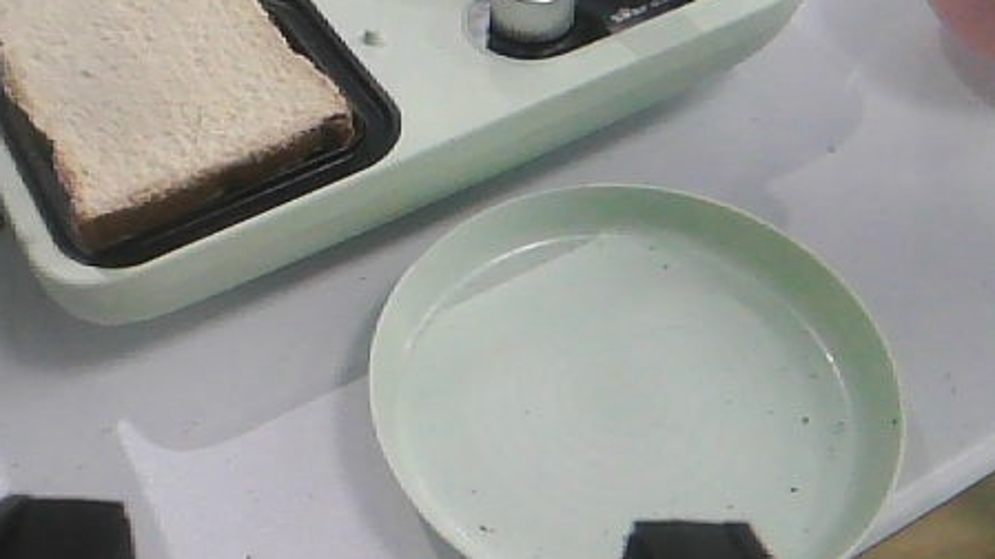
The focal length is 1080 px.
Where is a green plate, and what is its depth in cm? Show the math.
Pixel: (601, 360)
Endpoints: (377, 432), (890, 357)
Size in the image = √((890 − 377)² + (432 − 357)²) = 518 px
Physical size ≈ 18.4 cm
Depth = focal length × physical size ÷ size in the image = 1080 × 18.4 ÷ 518 = 38.4 cm
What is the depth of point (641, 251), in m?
0.442
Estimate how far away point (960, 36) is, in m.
0.487
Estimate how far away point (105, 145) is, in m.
0.385
